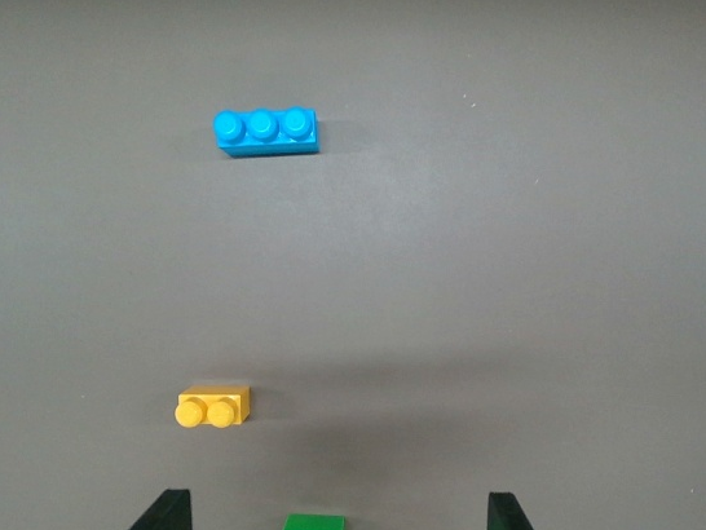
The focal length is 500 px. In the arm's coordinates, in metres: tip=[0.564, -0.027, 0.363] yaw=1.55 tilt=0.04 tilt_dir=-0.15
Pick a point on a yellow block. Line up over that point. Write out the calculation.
Yellow block: at (219, 405)
Going straight down, the gripper lands at: (366, 327)
Gap right in the picture ≈ -0.143 m
Gap up in the picture ≈ -0.064 m
Picture right, in the arm's axes = (cos(yaw), sin(yaw)) = (cos(1.55), sin(1.55)) = (0.021, 1.000)
Picture up, in the arm's axes = (-sin(yaw), cos(yaw)) = (-1.000, 0.021)
Move = gap right × picture right + gap up × picture up = -0.143 × (0.021, 1.000) + (-0.064) × (-1.000, 0.021) = (0.061, -0.144) m
Target = tip + move = (0.564, -0.027) + (0.061, -0.144) = (0.625, -0.171) m
Distance to move = √(0.061² + (-0.144)²) = 0.156 m
Already lined up (within 0.02 m)? 0.156 ≥ 0.02, so no
